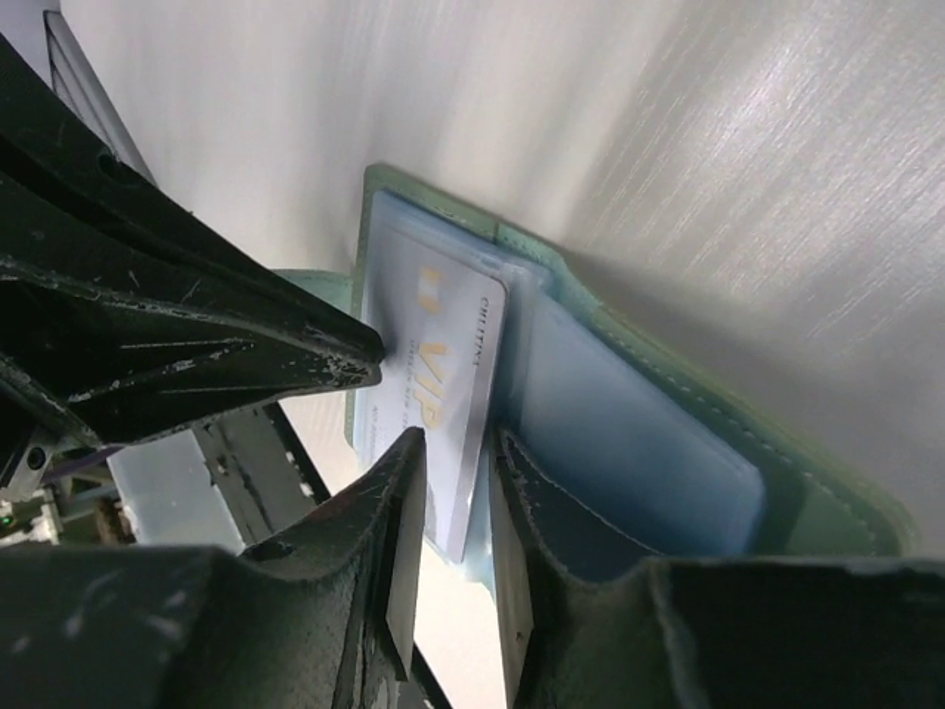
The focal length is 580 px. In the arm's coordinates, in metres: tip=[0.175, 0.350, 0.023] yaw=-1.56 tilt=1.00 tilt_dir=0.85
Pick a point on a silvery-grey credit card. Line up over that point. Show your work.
Silvery-grey credit card: pixel (434, 309)
Going straight down, the gripper lands at: (465, 435)
Gap right in the image: about -0.013 m
Gap up in the image: about 0.031 m
Image right, in the arm's axes = (cos(yaw), sin(yaw)) = (cos(-1.56), sin(-1.56)) = (0.011, -1.000)
Image up, in the arm's axes = (-sin(yaw), cos(yaw)) = (1.000, 0.011)
Move = gap right * image right + gap up * image up = -0.013 * (0.011, -1.000) + 0.031 * (1.000, 0.011) = (0.031, 0.013) m
Target = tip + move = (0.175, 0.350) + (0.031, 0.013) = (0.206, 0.363) m
Length of the move = sqrt(0.031^2 + 0.013^2) = 0.034 m
Lined up already (within 0.02 m)? 0.034 >= 0.02, so no
